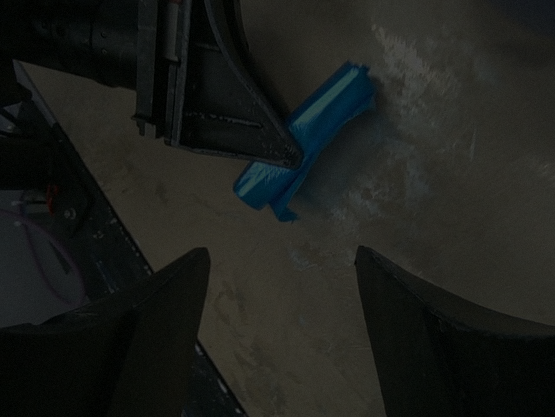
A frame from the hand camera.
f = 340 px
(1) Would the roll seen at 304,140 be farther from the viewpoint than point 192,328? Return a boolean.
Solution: True
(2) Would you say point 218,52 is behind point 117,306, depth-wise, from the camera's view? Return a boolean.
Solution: True
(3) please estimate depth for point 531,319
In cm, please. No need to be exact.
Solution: 19 centimeters.
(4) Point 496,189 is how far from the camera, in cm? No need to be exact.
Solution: 19 centimeters.
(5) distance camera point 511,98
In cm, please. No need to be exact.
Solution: 18 centimeters.
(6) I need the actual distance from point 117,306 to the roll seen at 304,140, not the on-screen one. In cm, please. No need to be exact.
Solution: 16 centimeters.
